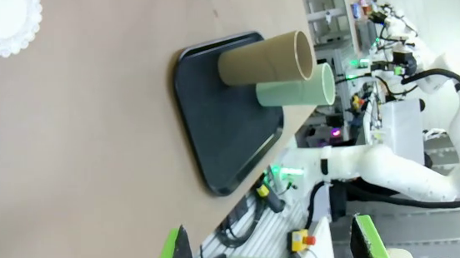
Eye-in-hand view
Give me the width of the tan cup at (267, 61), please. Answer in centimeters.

7.0cm.

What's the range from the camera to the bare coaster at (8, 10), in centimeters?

22.8cm.

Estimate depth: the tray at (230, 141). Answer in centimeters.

57.2cm.

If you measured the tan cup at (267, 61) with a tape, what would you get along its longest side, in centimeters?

17.2cm.

